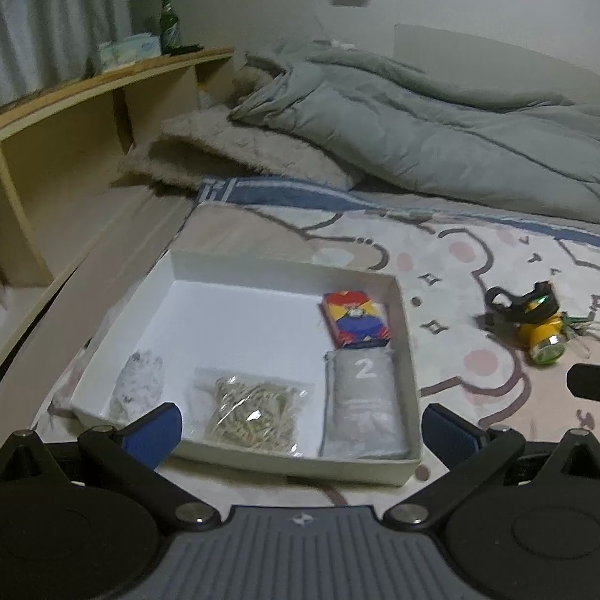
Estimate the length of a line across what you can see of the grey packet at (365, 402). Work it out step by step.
Real span ≈ 7.2 cm
Opposite edges: (327, 403), (398, 402)
Span in pixels = sqrt((398 - 327)^2 + (403 - 402)^2) = 71 px
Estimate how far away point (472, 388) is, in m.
0.379
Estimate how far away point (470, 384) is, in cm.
38.4
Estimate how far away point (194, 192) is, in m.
0.765
